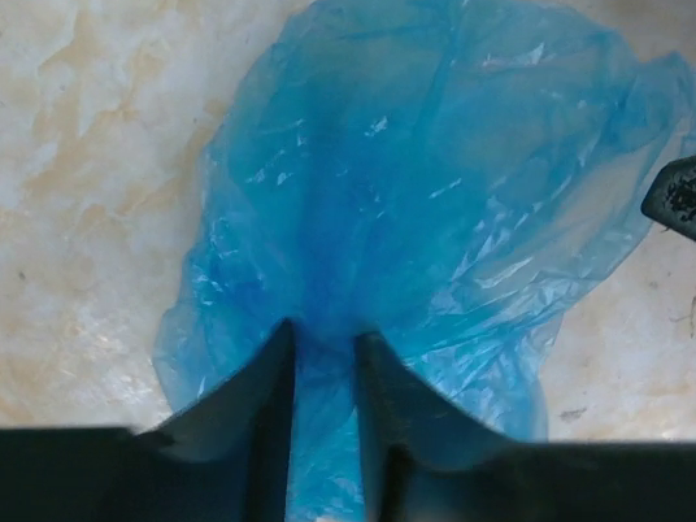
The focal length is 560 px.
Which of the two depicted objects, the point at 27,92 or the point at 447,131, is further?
the point at 27,92

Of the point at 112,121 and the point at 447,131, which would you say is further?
the point at 112,121

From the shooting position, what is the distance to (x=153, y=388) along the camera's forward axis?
22.4 centimetres

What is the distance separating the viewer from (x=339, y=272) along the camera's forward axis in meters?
0.13

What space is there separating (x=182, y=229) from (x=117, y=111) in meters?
0.05

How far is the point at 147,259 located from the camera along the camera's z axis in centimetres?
21.6

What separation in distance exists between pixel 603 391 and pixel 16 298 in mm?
242

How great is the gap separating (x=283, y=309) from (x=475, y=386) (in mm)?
69

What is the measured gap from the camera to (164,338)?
221 millimetres

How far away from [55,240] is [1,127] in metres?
0.05

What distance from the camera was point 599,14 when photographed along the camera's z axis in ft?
0.70

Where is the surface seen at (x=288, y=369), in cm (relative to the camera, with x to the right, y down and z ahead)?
(-1.4, 2.5, 12.9)

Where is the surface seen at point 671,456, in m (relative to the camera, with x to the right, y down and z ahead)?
(0.019, 0.011, 0.033)

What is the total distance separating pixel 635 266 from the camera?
0.757 ft

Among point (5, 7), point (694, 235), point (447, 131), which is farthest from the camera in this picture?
point (5, 7)

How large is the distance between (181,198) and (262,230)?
89 millimetres

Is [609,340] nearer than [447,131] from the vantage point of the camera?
No

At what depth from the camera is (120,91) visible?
0.672 feet

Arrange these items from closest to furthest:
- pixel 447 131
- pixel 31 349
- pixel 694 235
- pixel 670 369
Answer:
pixel 694 235 → pixel 447 131 → pixel 31 349 → pixel 670 369

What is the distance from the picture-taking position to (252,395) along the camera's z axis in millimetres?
94

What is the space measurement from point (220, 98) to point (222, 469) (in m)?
0.17

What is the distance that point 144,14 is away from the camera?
0.20 m

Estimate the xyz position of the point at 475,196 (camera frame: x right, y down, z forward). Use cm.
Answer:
(3.3, -1.7, 14.7)
